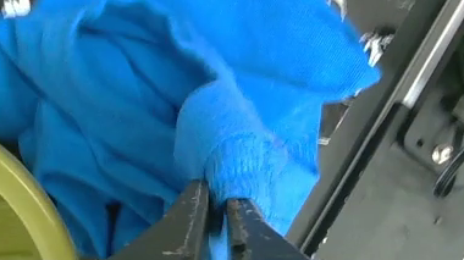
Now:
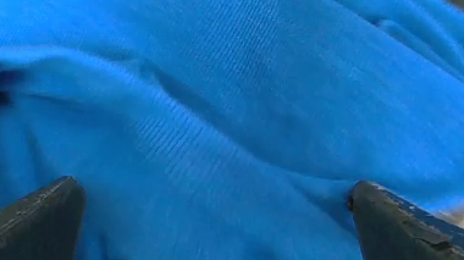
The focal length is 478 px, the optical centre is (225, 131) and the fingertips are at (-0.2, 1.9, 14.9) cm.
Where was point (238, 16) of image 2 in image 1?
[238, 6]
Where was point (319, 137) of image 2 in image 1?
[284, 63]
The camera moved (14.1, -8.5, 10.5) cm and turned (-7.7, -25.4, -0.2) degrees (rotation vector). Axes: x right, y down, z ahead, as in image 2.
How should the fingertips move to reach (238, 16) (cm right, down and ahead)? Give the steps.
In image 1: (238, 6)
Lens distortion: small
Corrected for the turn = (238, 6) rotated by (7.7, 25.4, 0.2) degrees = (476, -87)
Disparity in x = 476 − 238 = 238 px
Pixels from centre = 476 − 225 = 251 px
Depth = (focal length × move right − pixels from centre × move ahead) / disparity = (478 × 14.1 − 251 × 10.5) / 238 = (6739.8 − 2635.5) / 238 = 4104.3 / 238 = 17.2 cm
Right of the camera = (x − centre x) × depth / focal length = (238 − 225) × 17.2 / 478 = 0.5 cm
Down from the camera = (y − centre y) × depth / focal length = (16 − 131) × 17.2 / 478 = -4.1 cm
From the fingertips = (right, down, depth) − fingertips = (0.5, -4.1, 17.2) − (-0.2, 1.9, 14.9) = (0.7, -6.0, 2.3) cm
Between the fingers? no
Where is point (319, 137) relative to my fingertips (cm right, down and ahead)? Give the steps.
In image 1: (284, 63)
Lens distortion: small
Corrected for the turn = (284, 63) rotated by (7.7, 25.4, 0.2) degrees = (536, -23)
Disparity in x = 536 − 319 = 217 px
Pixels from centre = 536 − 225 = 311 px
Depth = (focal length × move right − pixels from centre × move ahead) / disparity = (478 × 14.1 − 311 × 10.5) / 217 = (6739.8 − 3265.5) / 217 = 3474.3 / 217 = 16.0 cm
Right of the camera = (x − centre x) × depth / focal length = (319 − 225) × 16.0 / 478 = 3.1 cm
Down from the camera = (y − centre y) × depth / focal length = (137 − 131) × 16.0 / 478 = 0.2 cm
From the fingertips = (right, down, depth) − fingertips = (3.1, 0.2, 16.0) − (-0.2, 1.9, 14.9) = (3.3, -1.7, 1.1) cm
Between the fingers? no
